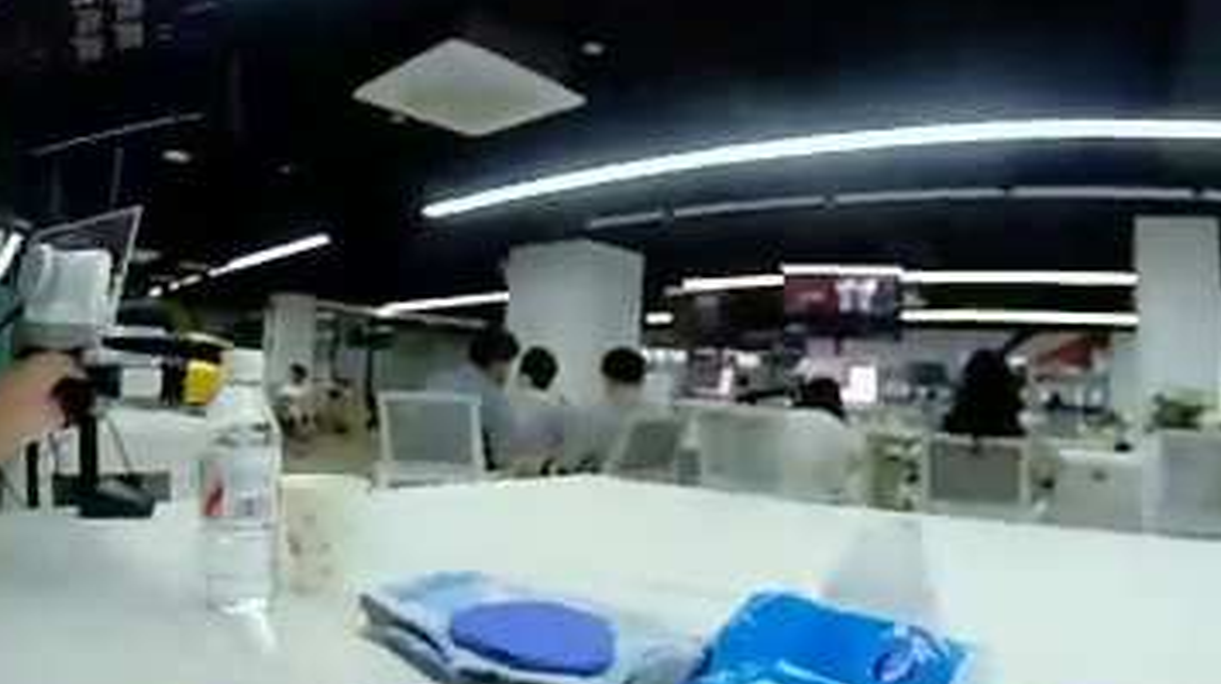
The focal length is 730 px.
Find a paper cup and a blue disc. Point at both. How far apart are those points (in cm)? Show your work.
Paper cup: at (325, 506), depth ≈ 50.6 cm
Blue disc: at (545, 637), depth ≈ 42.2 cm
Offset across the image ≈ 18.4 cm
Depth offset = 50.6 - 42.2 = 8.4 cm
Straight-line distance = sqrt(offset across the image^2 + depth offset^2) = sqrt(18.4^2 + 8.4^2) = 20.2 cm
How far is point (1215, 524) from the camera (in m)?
2.158
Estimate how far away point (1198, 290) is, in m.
3.813
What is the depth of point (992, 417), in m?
2.878
